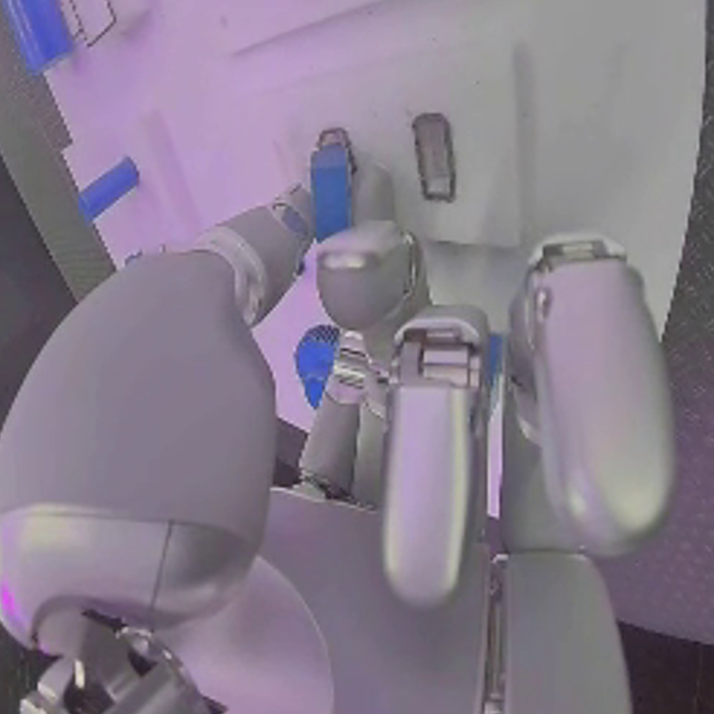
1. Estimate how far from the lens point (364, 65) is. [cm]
It's 11.0 cm away.
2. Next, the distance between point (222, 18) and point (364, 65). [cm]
Estimated: 5.9 cm.
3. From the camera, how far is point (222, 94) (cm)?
Approximately 14.4 cm.
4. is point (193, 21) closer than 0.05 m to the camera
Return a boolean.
false
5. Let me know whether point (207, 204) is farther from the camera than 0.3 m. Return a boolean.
false
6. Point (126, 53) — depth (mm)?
Its depth is about 156 mm.
